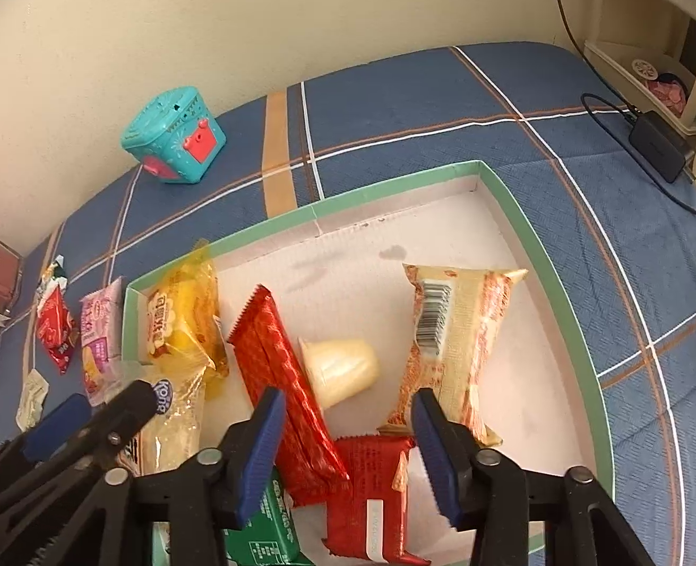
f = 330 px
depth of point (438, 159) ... 0.238 metres
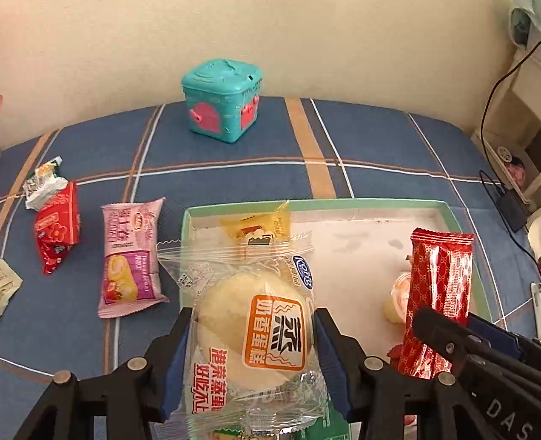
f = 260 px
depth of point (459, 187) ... 0.329 metres
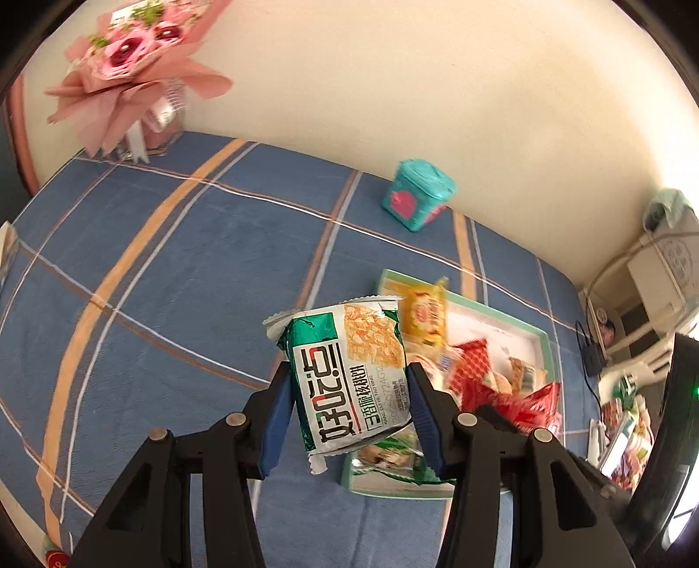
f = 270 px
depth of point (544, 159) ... 0.357 metres
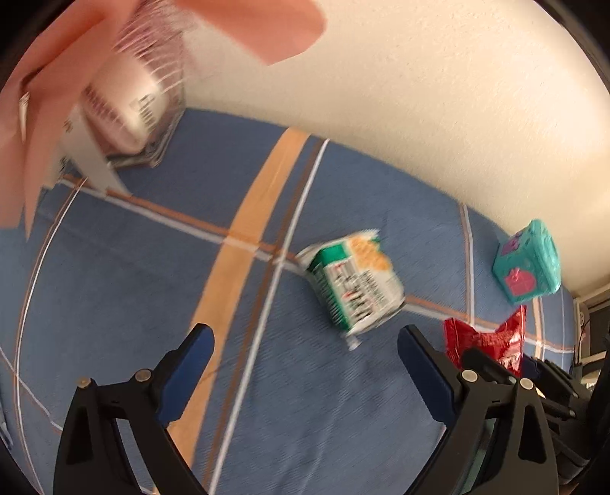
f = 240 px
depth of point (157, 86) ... 0.075 metres
